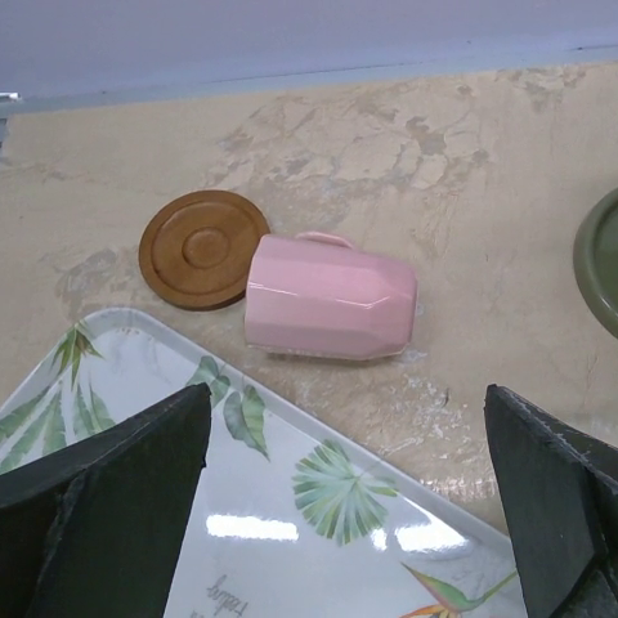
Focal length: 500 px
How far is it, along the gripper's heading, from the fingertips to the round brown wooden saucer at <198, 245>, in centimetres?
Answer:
24.2
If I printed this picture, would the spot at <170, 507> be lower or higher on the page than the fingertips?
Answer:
lower
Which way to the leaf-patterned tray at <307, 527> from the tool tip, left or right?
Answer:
left
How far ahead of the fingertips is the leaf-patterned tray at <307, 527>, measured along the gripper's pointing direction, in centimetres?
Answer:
3.7
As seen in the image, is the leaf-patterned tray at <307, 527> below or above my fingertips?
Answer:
below
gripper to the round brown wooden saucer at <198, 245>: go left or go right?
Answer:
left
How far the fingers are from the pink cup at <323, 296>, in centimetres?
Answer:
18.1
